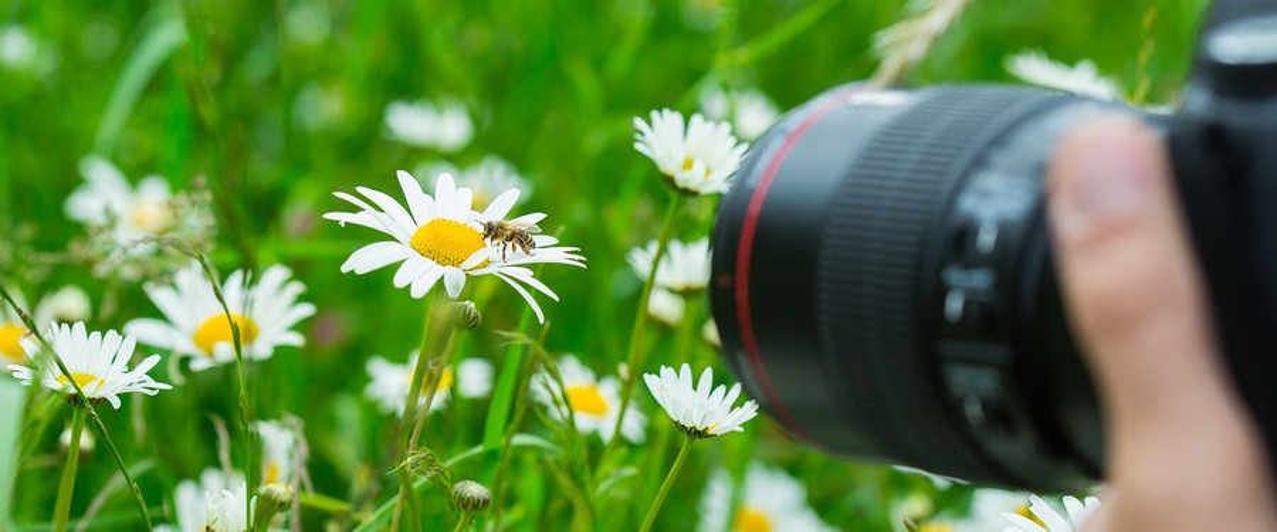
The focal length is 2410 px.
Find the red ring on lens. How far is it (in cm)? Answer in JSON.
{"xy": [749, 250], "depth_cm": 51.9}
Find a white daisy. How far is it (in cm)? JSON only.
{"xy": [449, 240], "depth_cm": 49.6}
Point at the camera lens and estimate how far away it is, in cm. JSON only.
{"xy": [910, 284], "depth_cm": 48.1}
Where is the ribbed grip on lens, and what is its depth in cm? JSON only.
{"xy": [894, 277], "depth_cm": 48.4}
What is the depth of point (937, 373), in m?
0.478
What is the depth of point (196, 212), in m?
0.616
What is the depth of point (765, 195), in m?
0.522
